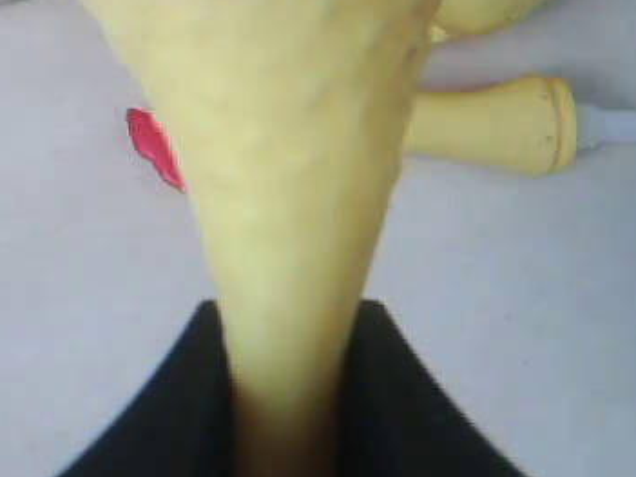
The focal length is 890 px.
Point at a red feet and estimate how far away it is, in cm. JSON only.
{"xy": [144, 133], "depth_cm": 32.9}
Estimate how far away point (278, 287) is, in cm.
9.5
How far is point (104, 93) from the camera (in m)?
0.346
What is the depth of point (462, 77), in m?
0.369
